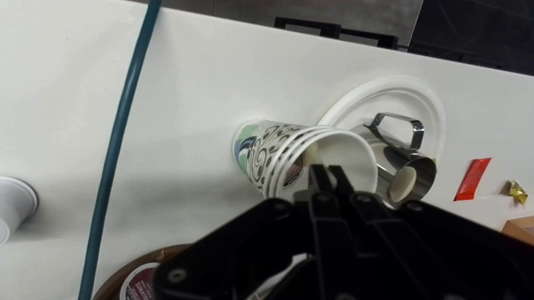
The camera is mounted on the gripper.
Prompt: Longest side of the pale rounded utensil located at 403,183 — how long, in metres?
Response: 0.036

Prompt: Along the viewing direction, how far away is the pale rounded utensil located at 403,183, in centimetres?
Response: 28.9

